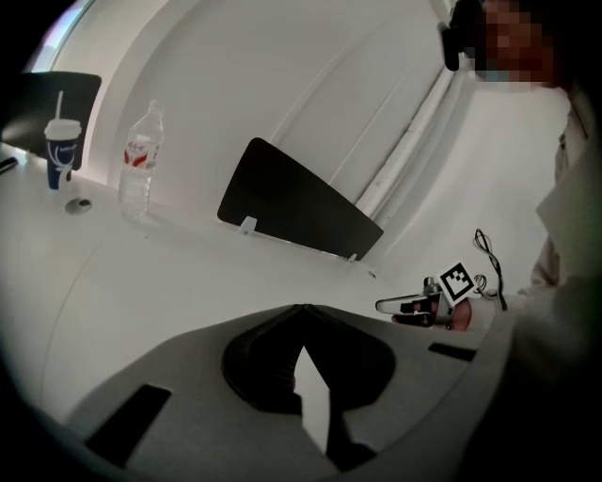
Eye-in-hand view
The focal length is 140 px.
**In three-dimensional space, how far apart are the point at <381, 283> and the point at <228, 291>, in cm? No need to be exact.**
89 cm

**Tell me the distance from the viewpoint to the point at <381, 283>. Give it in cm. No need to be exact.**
83 cm

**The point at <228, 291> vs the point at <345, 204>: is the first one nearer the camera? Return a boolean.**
true

